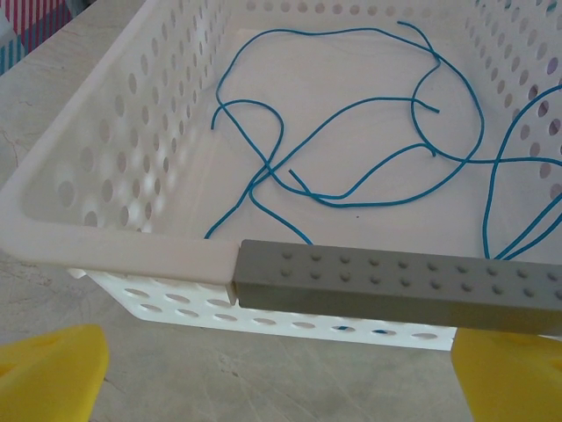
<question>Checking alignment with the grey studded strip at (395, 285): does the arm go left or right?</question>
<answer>right</answer>
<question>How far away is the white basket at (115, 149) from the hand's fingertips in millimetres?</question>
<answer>96 mm</answer>
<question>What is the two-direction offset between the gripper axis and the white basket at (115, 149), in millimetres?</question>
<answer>63 mm left, 35 mm up</answer>
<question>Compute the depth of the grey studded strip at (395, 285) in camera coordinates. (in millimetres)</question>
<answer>70 mm</answer>
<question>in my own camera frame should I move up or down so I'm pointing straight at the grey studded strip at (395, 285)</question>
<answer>up</answer>
